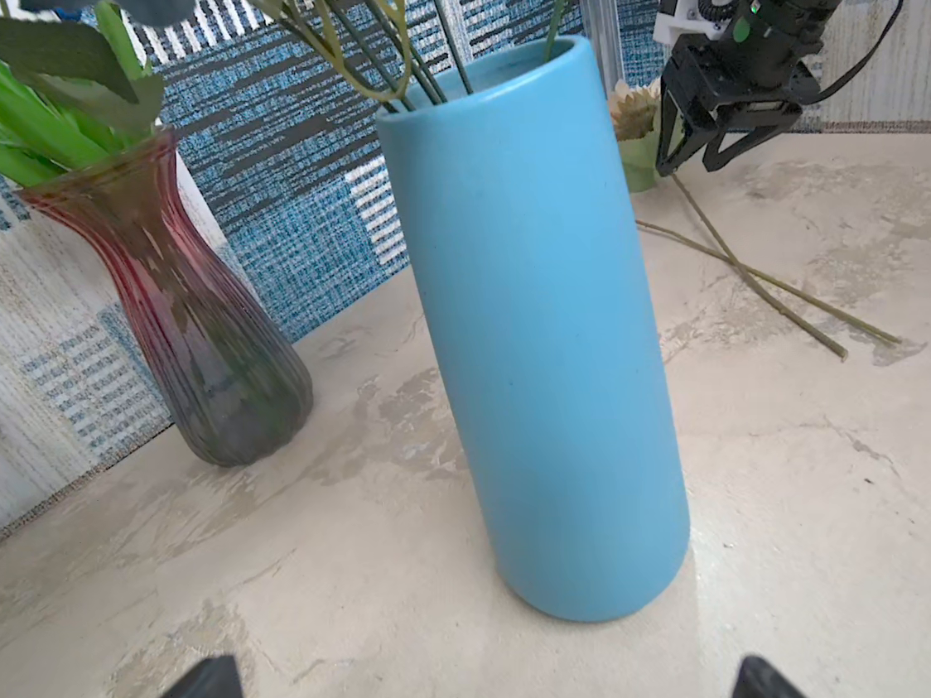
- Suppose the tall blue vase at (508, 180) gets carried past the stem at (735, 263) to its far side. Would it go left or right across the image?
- right
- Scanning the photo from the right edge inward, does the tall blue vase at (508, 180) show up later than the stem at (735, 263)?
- yes
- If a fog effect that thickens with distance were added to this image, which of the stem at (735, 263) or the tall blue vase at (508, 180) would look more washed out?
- the stem
